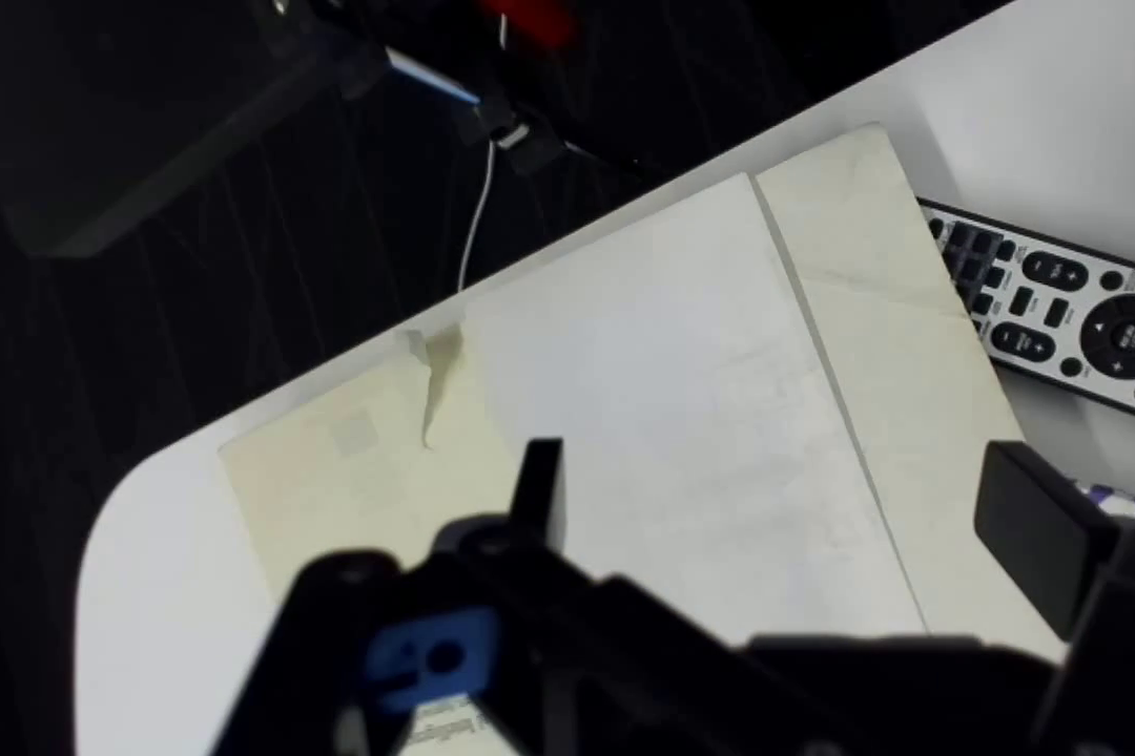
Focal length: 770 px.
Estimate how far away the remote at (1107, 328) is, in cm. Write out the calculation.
Physical size ≈ 5.0 cm
Edge pixels: (1083, 395), (1132, 262)
Size in the image = √((1132 − 1083)² + (395 − 262)²) = 142 px
Distance = focal length × physical size / size in the image = 770 × 5.0 / 142 = 27.1 cm
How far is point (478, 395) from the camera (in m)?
0.34
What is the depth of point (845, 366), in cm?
29.8
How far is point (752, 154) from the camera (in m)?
0.33
